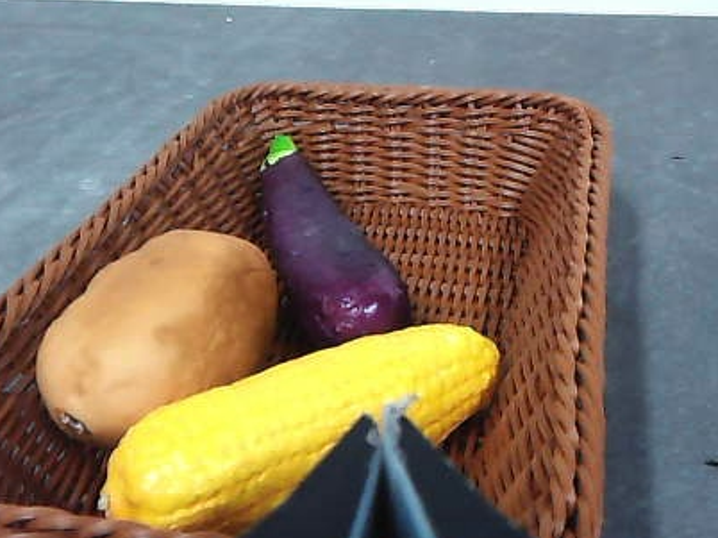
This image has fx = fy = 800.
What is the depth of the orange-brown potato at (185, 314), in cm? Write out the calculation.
Actual span ≈ 8.3 cm
Opposite edges: (38, 389), (272, 270)
Span in the image = √((272 - 38)² + (389 - 270)²) = 263 px
Distance = focal length × actual span / span in the image = 800 × 8.3 / 263 = 25.2 cm
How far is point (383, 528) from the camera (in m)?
0.116
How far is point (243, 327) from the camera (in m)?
0.265
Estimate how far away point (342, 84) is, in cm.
40.7
